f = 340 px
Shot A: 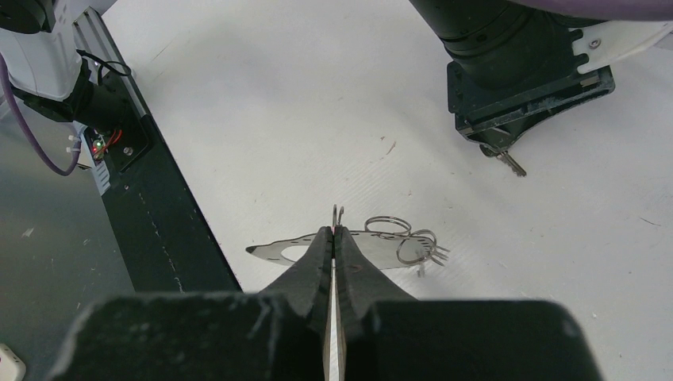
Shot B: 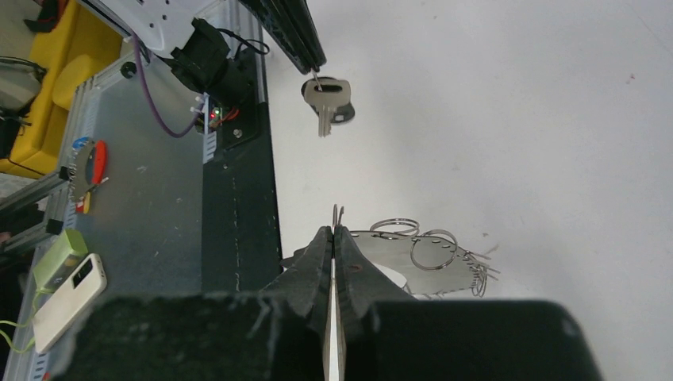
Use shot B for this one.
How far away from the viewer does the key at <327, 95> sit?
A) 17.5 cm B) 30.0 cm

A) 17.5 cm

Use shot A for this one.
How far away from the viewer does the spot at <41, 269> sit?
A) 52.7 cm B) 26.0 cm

A) 52.7 cm

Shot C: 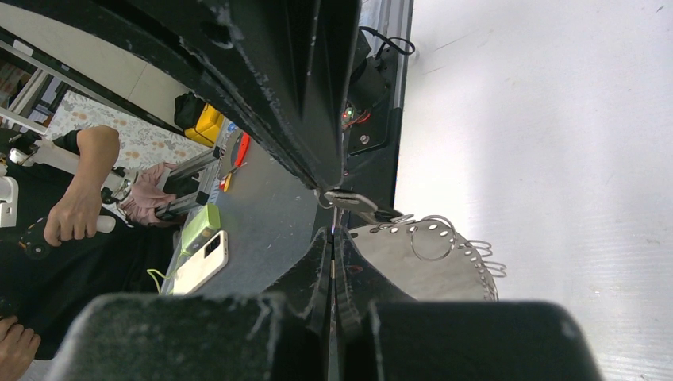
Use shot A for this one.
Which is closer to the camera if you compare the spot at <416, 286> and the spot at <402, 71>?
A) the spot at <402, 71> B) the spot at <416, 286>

B) the spot at <416, 286>

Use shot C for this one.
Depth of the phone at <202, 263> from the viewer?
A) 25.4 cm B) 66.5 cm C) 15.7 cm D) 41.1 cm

B) 66.5 cm

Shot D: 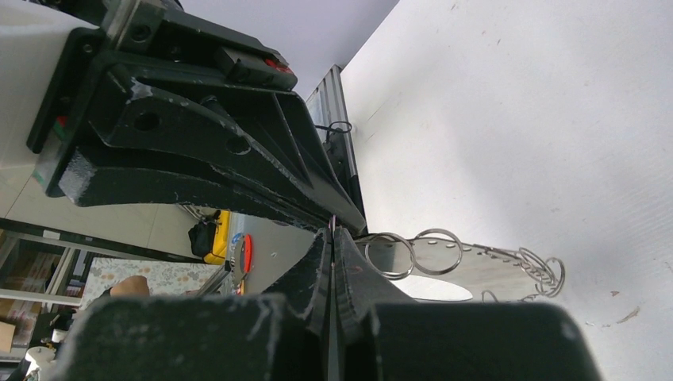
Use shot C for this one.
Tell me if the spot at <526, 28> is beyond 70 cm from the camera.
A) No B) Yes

A) No

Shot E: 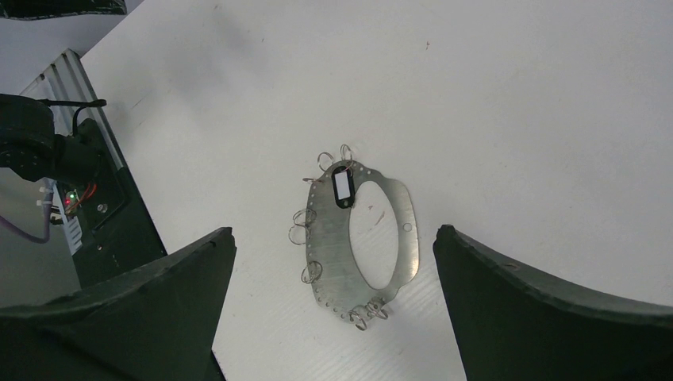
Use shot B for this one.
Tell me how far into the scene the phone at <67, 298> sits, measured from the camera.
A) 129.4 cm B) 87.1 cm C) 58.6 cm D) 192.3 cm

C) 58.6 cm

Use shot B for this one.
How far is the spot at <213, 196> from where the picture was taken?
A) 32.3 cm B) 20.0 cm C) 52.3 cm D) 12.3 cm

C) 52.3 cm

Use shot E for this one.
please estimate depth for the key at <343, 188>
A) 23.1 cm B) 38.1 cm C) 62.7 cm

B) 38.1 cm

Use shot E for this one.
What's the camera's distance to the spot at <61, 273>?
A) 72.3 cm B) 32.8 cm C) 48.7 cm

C) 48.7 cm

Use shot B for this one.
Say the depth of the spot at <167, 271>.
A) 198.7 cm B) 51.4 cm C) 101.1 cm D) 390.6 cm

B) 51.4 cm

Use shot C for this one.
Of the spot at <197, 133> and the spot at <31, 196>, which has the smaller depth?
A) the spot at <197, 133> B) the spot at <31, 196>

B) the spot at <31, 196>

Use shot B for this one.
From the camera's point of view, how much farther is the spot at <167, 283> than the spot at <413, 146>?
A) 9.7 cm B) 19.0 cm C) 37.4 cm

A) 9.7 cm

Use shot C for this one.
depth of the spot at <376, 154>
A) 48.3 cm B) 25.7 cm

A) 48.3 cm

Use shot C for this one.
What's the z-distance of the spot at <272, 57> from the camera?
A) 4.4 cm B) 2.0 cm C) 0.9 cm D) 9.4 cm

D) 9.4 cm

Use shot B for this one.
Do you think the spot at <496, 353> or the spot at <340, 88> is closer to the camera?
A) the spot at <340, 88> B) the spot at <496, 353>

B) the spot at <496, 353>

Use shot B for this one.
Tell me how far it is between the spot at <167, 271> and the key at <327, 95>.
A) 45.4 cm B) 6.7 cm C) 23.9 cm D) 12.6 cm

A) 45.4 cm

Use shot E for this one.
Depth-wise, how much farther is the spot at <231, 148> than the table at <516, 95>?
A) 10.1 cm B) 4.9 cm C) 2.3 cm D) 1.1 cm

A) 10.1 cm

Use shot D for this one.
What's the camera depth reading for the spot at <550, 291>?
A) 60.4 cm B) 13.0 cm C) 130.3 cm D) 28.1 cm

D) 28.1 cm

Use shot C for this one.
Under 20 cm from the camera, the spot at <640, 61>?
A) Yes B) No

B) No

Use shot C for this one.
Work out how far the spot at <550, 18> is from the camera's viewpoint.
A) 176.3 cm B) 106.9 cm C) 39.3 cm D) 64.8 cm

C) 39.3 cm

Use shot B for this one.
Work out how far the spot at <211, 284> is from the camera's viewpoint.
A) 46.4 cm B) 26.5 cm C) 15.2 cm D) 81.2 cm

A) 46.4 cm

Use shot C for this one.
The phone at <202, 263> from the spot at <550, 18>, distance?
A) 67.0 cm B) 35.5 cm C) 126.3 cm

A) 67.0 cm

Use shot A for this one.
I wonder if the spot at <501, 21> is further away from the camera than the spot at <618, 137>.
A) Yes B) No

B) No

